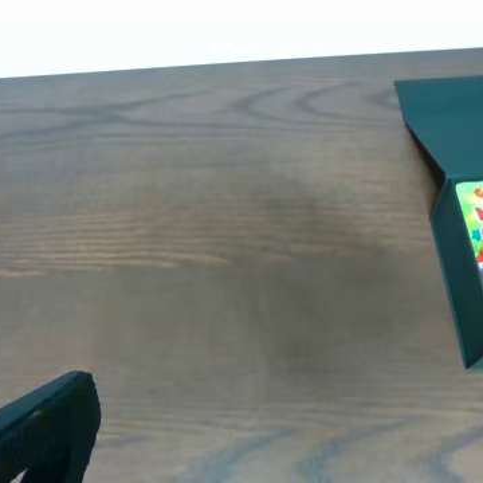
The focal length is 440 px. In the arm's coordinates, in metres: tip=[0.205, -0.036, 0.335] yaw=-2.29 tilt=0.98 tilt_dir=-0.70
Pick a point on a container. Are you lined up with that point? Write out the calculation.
Container: pixel (472, 302)
Where the gripper would land if lowered straight down: (301, 471)
Offset right in the picture ≈ 0.167 m
Offset up in the picture ≈ 0.143 m
Picture right, in the arm's axes = (cos(yaw), sin(yaw)) = (cos(-2.29), sin(-2.29)) = (-0.659, -0.752)
Picture up, in the arm's axes = (-sin(yaw), cos(yaw)) = (0.752, -0.659)
Move = offset right × picture right + offset up × picture up = 0.167 × (-0.659, -0.752) + 0.143 × (0.752, -0.659) = (-0.003, -0.220) m
Target = tip + move = (0.205, -0.036) + (-0.003, -0.220) = (0.202, -0.256) m
Length of the move = √((-0.003)² + (-0.220)²) = 0.220 m
Lined up (within 0.02 m)? 0.220 ≥ 0.02, so no
